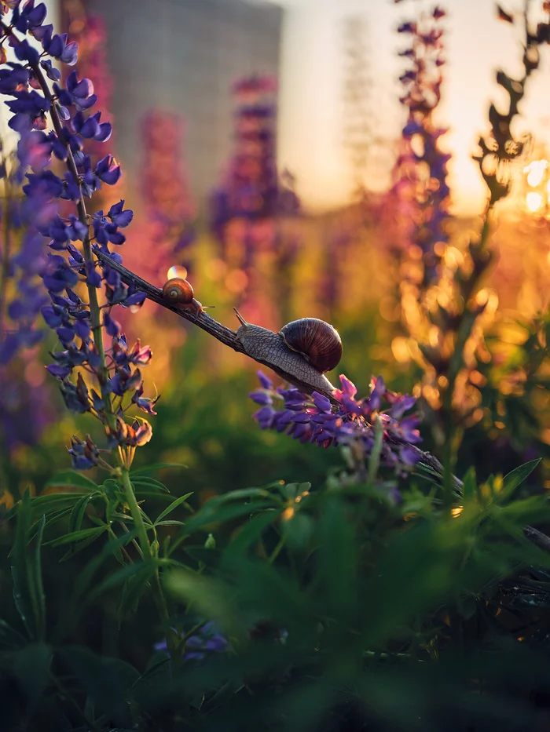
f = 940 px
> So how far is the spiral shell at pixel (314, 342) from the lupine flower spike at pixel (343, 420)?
I get 6.9 centimeters.
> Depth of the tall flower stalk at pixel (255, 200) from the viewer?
The tall flower stalk at pixel (255, 200) sits about 118.6 centimeters away.
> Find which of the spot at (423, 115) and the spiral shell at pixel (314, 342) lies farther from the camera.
Farther: the spot at (423, 115)
